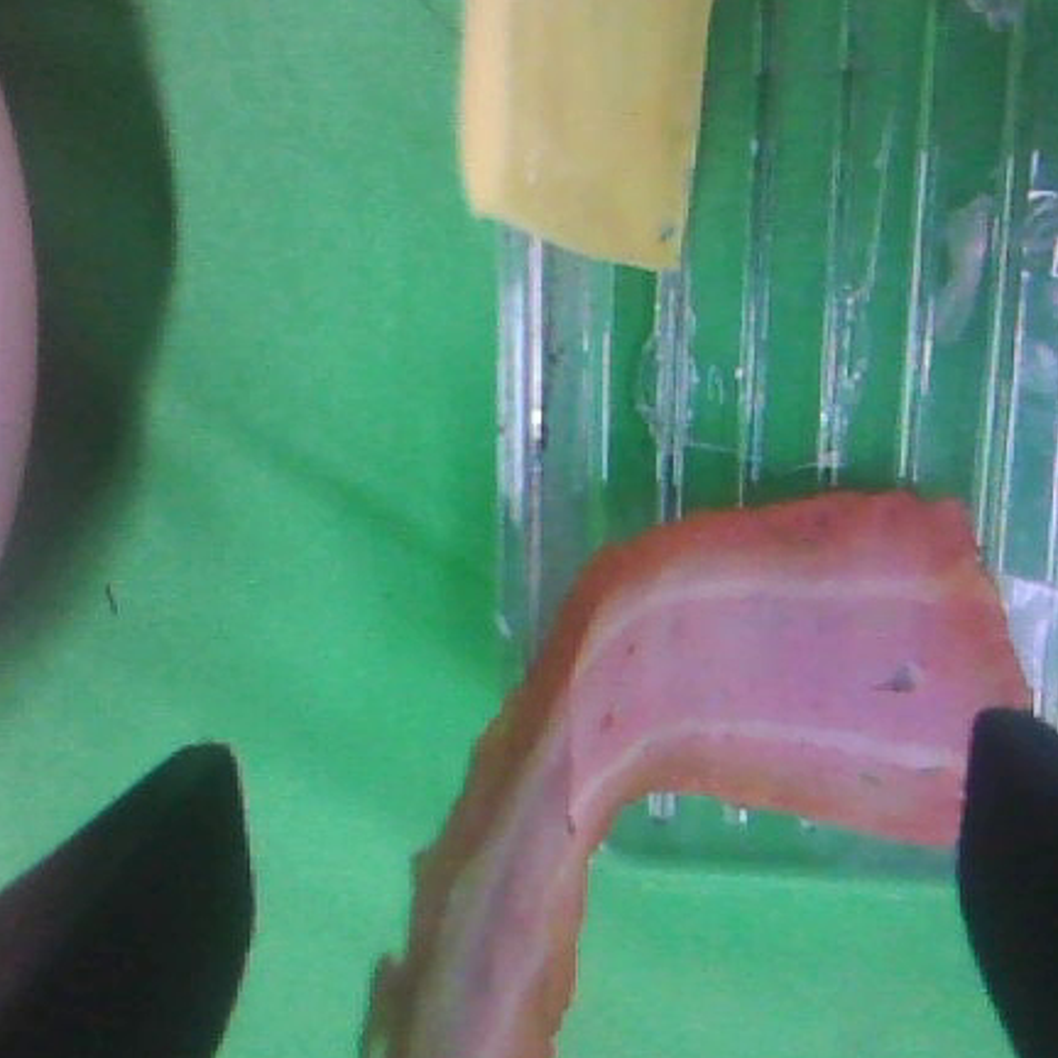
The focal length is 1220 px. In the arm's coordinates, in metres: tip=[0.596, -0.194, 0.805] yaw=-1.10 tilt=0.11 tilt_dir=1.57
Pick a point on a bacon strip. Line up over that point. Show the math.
Bacon strip: at (797, 657)
Going straight down, the gripper lands at: (595, 730)
Error right in the picture ~ 0.025 m
Error up in the picture ~ -0.005 m (measured parallel to the ground, though from here the point appears above the landing spot)
Picture right, in the arm's axes = (cos(yaw), sin(yaw)) = (cos(-1.10), sin(-1.10)) = (0.454, -0.891)
Picture up, in the arm's axes = (-sin(yaw), cos(yaw)) = (0.891, 0.454)
Move = error right * picture right + error up * picture up = 0.025 * (0.454, -0.891) + (-0.005) * (0.891, 0.454) = (0.007, -0.025) m
New position = tip + move = (0.596, -0.194) + (0.007, -0.025) = (0.603, -0.219) m
Length of the move = sqrt(0.007**2 + (-0.025)**2) = 0.026 m
Lined up before moving (within 0.02 m)? 0.026 >= 0.02, so no
